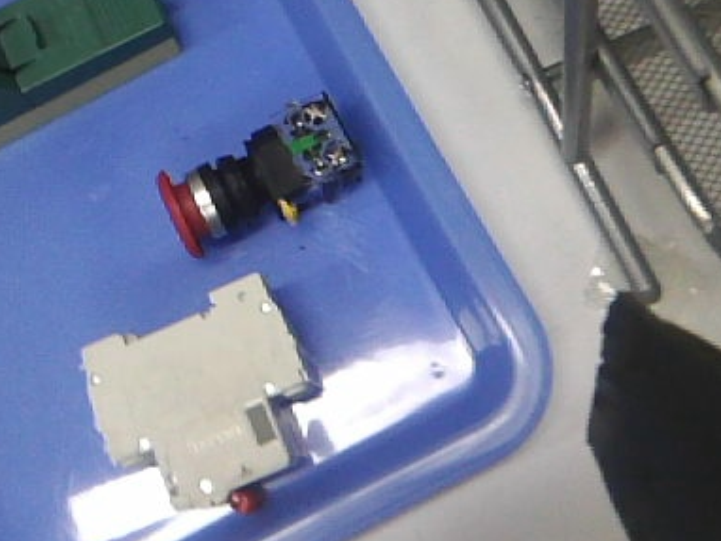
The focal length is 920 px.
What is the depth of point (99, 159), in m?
0.399
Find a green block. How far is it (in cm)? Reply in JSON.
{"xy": [29, 65], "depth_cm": 38.3}
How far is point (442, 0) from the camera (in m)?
0.400
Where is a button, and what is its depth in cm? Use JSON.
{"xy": [259, 174], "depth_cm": 35.5}
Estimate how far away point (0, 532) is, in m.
0.357
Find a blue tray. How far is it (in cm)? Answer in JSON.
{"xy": [452, 236], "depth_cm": 33.6}
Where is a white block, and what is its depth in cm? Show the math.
Position in the image: (199, 417)
Endpoints: (106, 447), (307, 359)
Apparent size = √((307 - 106)² + (447 - 359)²) = 219 px
Actual size ≈ 7.6 cm
Distance from the camera = focal length · actual size / apparent size = 920 · 7.6 / 219 = 31.9 cm
